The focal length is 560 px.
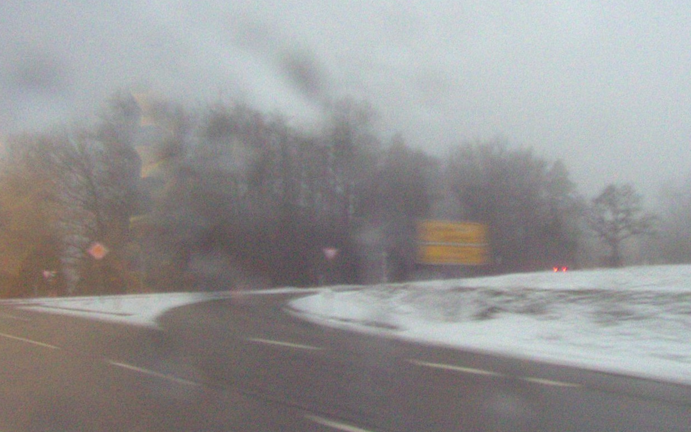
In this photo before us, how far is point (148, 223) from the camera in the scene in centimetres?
5816

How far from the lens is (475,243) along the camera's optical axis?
1782 centimetres

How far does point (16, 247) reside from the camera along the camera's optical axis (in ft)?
217

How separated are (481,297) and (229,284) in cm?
5076

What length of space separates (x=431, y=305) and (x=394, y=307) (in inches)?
87.6

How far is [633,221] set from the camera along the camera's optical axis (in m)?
57.4

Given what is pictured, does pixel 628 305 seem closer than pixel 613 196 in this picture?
Yes

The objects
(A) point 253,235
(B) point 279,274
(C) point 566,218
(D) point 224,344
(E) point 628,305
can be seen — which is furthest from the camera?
(B) point 279,274

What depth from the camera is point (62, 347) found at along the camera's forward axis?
13.7 meters

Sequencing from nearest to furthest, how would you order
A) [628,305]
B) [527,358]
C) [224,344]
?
[527,358], [224,344], [628,305]

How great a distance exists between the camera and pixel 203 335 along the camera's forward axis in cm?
1667

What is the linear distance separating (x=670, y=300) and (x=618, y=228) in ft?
171

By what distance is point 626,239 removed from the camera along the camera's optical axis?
195 feet

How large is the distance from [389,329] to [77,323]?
12.2m

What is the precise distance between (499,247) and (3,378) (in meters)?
13.3

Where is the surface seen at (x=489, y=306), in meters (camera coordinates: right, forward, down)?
(4.90, 18.68, 2.98)

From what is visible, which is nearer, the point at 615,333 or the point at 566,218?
the point at 615,333

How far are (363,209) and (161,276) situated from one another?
110ft

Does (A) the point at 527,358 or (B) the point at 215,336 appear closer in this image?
(A) the point at 527,358

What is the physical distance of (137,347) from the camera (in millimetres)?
13230

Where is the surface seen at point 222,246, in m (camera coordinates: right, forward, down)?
(-15.05, 72.40, 3.75)

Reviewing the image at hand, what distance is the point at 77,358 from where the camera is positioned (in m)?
11.7

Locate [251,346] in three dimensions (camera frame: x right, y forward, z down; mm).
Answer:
(-2140, 13110, 2913)
